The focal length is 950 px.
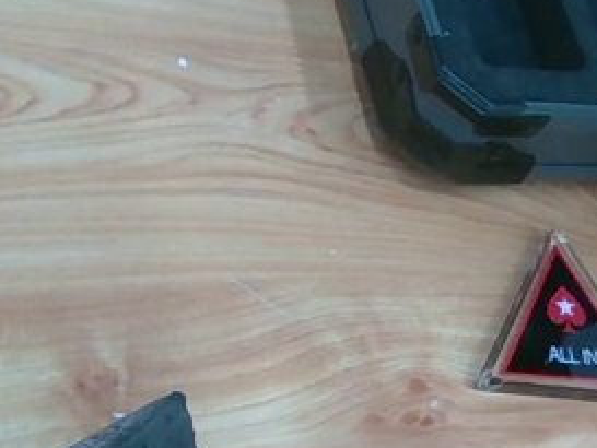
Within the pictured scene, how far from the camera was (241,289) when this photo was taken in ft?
0.929

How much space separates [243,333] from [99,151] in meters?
0.068

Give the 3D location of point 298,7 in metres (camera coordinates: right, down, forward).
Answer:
(0.002, -0.075, 0.346)

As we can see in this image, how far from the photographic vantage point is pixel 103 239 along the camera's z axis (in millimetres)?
278

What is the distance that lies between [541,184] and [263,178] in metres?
0.106

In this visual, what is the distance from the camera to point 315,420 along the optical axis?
26.9cm

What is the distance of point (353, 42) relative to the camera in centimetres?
34.5

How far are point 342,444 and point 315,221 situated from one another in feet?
0.238

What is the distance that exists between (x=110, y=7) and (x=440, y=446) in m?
0.172

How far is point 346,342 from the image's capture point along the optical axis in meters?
0.285

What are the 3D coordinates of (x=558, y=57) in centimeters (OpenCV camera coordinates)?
(8.9, -5.6, 31.6)

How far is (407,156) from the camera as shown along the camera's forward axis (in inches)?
12.92

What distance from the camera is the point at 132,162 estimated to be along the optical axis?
0.962ft

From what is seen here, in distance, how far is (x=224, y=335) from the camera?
0.900 ft

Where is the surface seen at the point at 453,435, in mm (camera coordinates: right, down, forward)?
(47, 64, 280)

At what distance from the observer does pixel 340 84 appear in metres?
0.334
